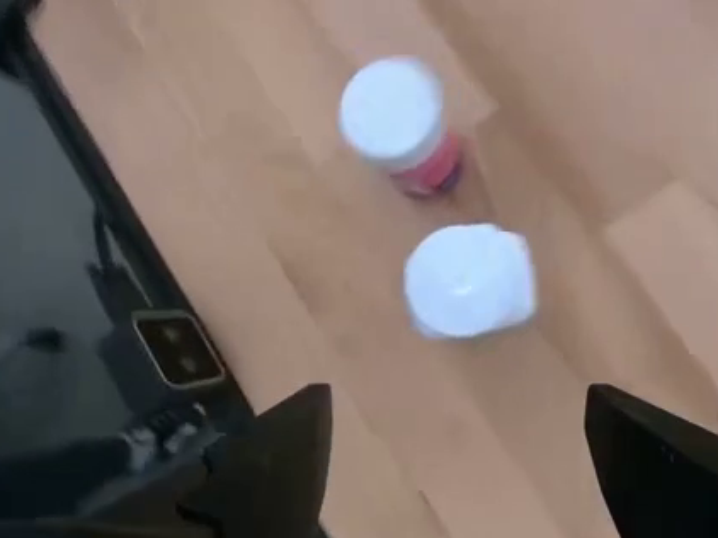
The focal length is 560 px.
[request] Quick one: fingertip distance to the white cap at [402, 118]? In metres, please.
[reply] 0.133
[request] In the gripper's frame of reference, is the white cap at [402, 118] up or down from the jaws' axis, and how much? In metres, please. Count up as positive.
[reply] 0.051
